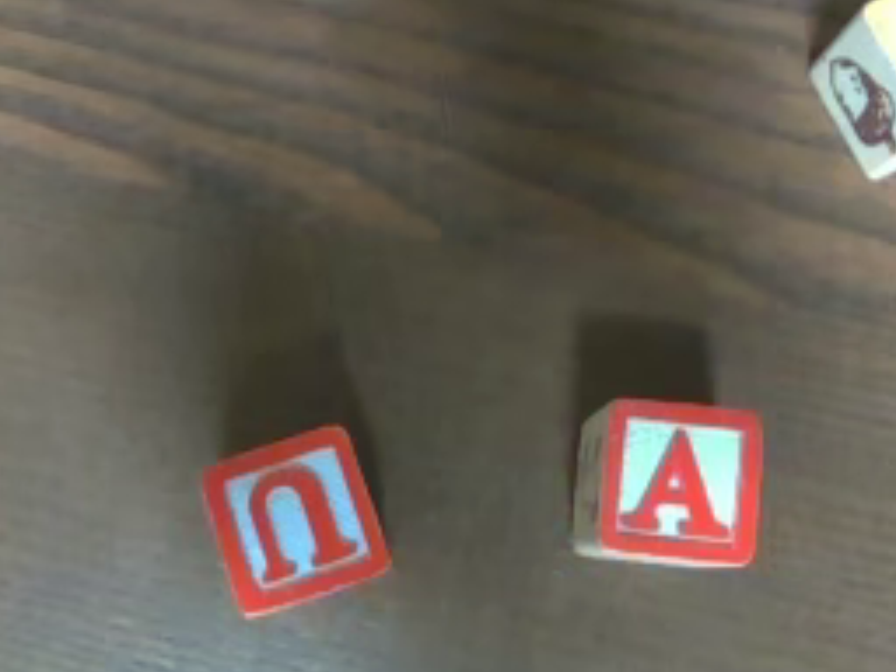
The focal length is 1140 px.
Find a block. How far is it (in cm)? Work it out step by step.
Location: (285, 491)
Endpoints: (217, 547), (370, 496)
Size in pixels = √((370 − 217)² + (547 − 496)²) = 161 px
Real size ≈ 3.1 cm
Distance = focal length × real size / size in pixels = 1140 × 3.1 / 161 = 22.0 cm
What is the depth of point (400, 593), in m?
0.25
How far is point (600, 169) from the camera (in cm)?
25.7
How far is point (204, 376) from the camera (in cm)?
25.3
